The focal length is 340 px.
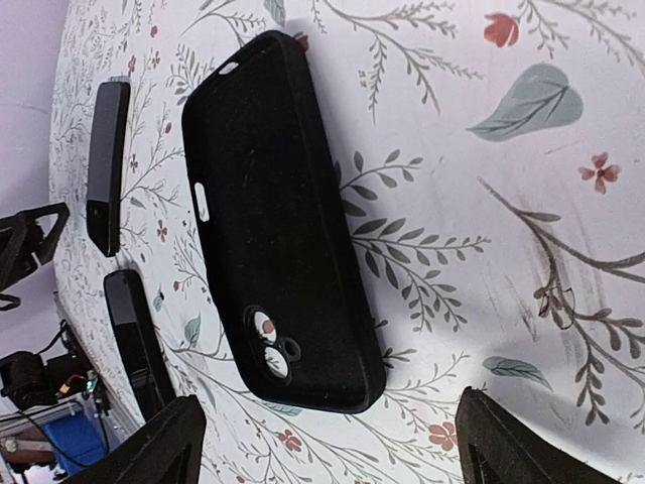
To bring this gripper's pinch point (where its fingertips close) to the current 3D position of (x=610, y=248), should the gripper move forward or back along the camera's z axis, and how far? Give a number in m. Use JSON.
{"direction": "back", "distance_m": 0.022}

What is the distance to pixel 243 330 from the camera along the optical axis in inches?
6.24

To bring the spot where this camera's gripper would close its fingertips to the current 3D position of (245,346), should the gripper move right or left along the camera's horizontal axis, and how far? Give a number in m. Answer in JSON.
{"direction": "left", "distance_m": 0.040}

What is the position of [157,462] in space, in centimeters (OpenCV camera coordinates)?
(-4.3, 5.7, 6.8)

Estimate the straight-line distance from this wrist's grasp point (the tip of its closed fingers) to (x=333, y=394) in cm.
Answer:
3.6

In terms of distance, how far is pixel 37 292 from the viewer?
0.538 meters

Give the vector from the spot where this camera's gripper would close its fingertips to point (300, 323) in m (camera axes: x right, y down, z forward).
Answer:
(-0.011, -0.020, 0.039)

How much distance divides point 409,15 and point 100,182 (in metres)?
0.267

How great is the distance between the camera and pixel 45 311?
22.05 inches

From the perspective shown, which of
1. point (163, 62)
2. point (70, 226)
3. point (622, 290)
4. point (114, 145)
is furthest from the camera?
point (70, 226)

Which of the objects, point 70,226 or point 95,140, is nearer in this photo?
point 95,140

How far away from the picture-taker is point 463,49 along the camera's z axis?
0.285ft

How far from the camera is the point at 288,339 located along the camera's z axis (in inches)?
5.50

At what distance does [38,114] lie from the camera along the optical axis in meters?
0.456

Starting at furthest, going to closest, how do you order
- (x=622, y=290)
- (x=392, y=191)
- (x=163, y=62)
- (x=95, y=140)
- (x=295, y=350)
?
(x=95, y=140) > (x=163, y=62) > (x=295, y=350) > (x=392, y=191) > (x=622, y=290)

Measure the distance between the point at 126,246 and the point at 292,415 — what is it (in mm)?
189

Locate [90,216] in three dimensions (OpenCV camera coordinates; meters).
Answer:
(-0.220, -0.023, 0.272)

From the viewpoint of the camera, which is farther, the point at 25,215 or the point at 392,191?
the point at 25,215

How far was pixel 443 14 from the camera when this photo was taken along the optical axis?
0.087 meters

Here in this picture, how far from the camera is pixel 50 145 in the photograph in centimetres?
43.9

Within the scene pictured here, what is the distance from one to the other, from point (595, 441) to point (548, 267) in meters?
0.064

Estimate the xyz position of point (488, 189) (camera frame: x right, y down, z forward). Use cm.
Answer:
(4.7, -1.5, 9.0)

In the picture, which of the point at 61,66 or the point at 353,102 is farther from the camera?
the point at 61,66

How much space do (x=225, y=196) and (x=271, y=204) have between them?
31 millimetres

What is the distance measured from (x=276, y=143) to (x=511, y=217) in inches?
3.35

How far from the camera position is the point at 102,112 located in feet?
0.776

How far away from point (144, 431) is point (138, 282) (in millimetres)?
189
